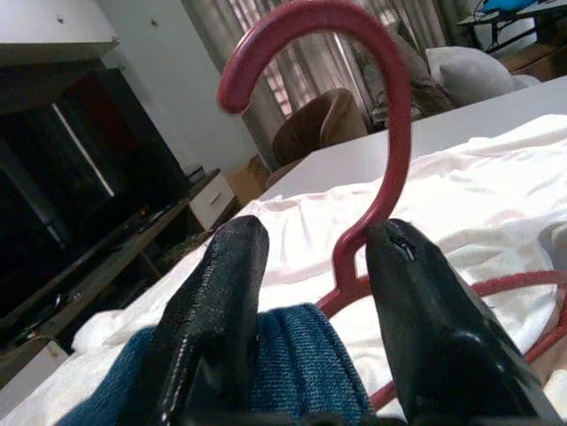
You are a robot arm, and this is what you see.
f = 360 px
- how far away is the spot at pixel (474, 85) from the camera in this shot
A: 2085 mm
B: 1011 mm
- B
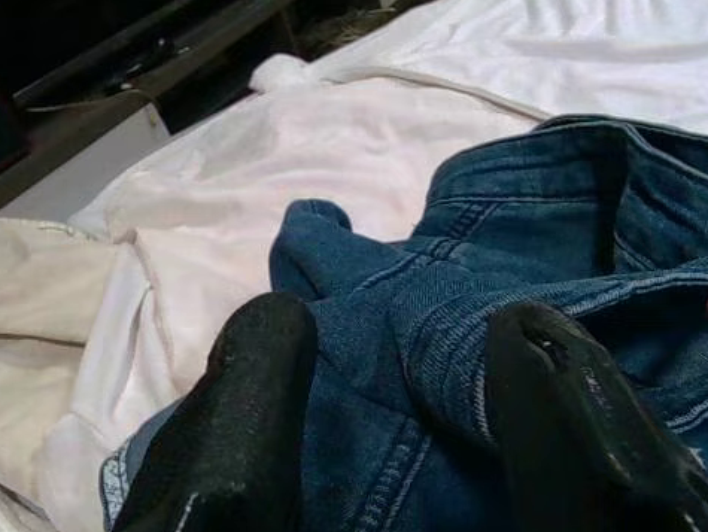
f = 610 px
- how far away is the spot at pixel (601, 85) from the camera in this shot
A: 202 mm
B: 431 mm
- B
